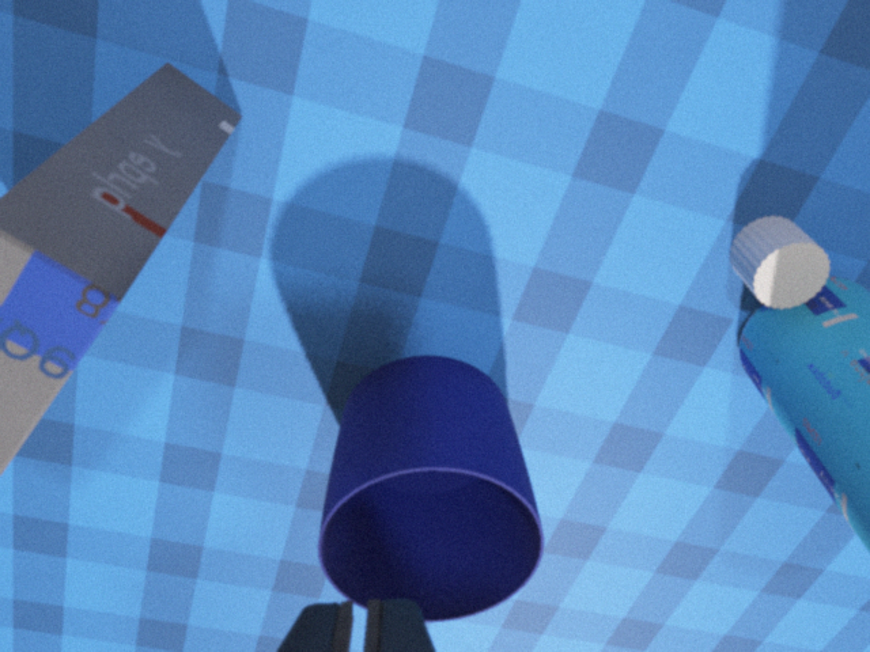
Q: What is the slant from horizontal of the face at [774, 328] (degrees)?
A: 90 deg
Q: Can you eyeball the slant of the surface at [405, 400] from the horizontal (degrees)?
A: 87 deg
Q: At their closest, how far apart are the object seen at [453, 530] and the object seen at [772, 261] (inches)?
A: 3.9 inches
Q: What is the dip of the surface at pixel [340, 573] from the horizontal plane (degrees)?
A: 89 deg
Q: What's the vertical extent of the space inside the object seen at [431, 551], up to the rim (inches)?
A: 2.4 inches
